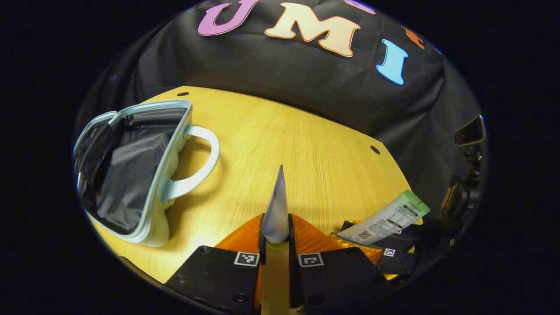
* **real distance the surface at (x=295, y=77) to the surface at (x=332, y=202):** 18.9 inches
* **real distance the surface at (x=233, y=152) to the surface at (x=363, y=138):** 21.7 inches
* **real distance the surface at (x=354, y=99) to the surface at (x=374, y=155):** 10.5 inches
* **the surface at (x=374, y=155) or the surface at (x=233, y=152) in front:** The surface at (x=233, y=152)
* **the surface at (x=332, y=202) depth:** 9.6 inches
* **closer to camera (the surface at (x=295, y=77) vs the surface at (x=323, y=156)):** The surface at (x=323, y=156)
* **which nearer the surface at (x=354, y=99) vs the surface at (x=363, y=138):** The surface at (x=354, y=99)
